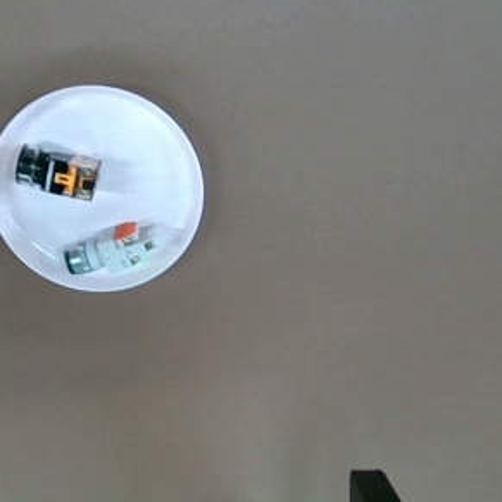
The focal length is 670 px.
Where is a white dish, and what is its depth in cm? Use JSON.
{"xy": [149, 178], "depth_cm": 58.1}
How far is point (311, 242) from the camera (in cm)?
61.3
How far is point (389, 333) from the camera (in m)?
0.65
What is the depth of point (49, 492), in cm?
71.0
